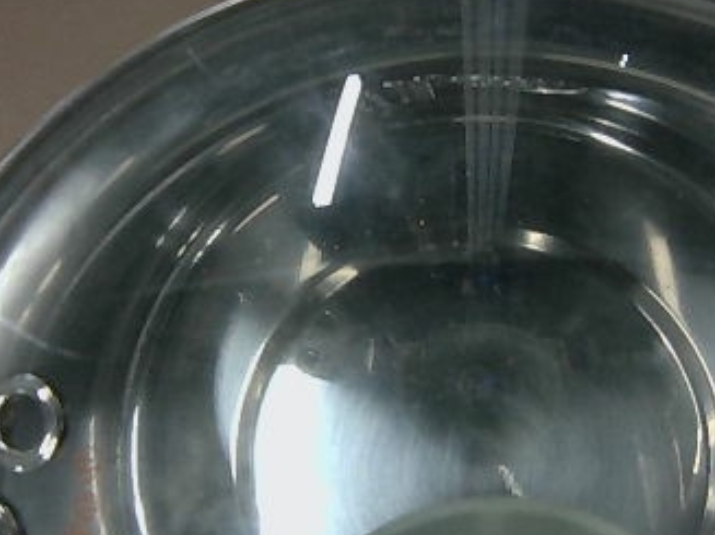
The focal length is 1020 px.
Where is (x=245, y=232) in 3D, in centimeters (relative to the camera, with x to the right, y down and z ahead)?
(-2.9, -0.9, 26.5)

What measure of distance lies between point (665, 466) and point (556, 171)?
94 mm

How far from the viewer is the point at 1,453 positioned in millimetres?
215

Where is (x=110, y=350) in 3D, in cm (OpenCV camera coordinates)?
(-6.0, 2.0, 25.2)

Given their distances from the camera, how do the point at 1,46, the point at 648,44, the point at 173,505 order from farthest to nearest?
the point at 1,46, the point at 173,505, the point at 648,44

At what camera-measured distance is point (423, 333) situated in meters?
0.293

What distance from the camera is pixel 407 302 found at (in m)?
0.291

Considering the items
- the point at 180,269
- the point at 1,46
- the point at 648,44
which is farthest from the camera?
the point at 1,46

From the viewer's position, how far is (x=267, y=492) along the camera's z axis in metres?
0.295

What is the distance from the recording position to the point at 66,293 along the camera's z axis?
21.4 centimetres

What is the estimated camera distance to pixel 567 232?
27.5 cm

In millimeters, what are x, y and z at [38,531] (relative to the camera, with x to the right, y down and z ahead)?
(-71, 59, 231)

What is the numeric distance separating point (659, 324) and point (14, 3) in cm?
21.8

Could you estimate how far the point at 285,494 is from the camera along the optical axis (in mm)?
295

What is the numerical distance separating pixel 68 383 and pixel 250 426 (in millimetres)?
69

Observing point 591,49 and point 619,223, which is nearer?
point 591,49

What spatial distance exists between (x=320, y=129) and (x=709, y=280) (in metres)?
0.113

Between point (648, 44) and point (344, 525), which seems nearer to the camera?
point (648, 44)

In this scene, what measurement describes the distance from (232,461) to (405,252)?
77mm

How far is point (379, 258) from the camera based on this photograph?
0.287 meters

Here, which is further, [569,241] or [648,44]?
[569,241]

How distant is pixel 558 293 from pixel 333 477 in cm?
8.4

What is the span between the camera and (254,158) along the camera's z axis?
0.767 feet
